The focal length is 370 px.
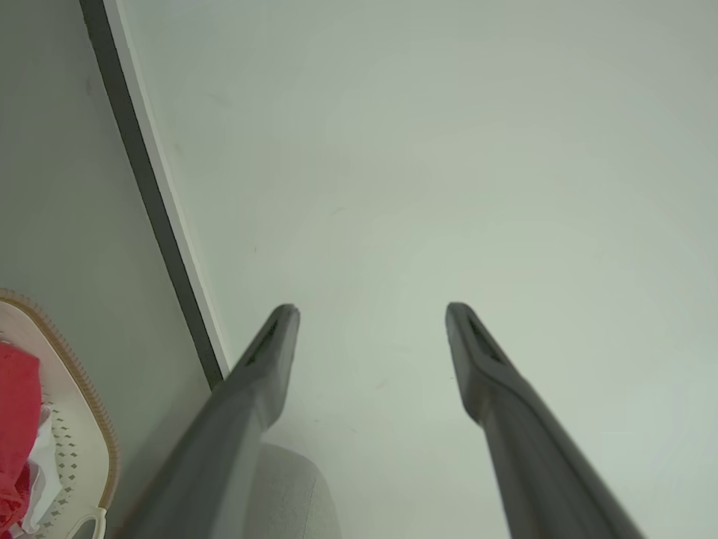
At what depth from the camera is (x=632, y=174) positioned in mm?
603

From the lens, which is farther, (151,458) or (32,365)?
(151,458)

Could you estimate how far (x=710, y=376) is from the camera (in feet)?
2.434

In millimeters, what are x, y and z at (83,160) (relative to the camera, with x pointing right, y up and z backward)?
(-439, 174, -580)

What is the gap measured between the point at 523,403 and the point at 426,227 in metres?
0.625

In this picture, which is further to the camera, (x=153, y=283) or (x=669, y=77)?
(x=153, y=283)

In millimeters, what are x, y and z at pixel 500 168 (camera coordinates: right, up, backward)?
(243, 171, -624)

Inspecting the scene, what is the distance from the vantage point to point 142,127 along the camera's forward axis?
2.103ft

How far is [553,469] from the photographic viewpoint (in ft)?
0.190

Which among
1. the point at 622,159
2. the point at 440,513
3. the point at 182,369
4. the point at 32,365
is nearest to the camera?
the point at 32,365

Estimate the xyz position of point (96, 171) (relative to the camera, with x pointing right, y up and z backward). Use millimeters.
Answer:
(-433, 162, -603)

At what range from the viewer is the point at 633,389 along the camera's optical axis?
77.9cm

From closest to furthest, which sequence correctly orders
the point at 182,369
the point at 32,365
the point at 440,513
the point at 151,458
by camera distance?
1. the point at 32,365
2. the point at 151,458
3. the point at 182,369
4. the point at 440,513

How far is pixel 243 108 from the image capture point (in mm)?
622

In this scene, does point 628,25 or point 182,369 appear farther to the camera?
point 182,369

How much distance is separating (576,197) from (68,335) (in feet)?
2.785

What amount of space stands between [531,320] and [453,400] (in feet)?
0.872

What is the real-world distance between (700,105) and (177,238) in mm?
930

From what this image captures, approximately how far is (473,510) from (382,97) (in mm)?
1105

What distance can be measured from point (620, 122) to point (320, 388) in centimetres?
78.9

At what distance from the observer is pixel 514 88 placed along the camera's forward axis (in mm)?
573

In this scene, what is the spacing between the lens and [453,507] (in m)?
1.009

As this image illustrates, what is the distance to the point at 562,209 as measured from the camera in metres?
0.640
